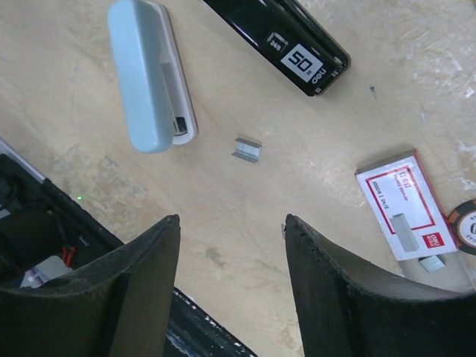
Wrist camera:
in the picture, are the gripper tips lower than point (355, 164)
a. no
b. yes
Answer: b
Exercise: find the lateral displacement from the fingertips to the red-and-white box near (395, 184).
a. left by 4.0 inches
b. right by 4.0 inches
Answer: b
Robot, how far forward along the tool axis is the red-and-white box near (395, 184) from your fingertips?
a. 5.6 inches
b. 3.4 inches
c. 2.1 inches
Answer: c
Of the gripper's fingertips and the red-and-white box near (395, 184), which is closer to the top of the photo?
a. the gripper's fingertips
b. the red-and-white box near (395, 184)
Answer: b
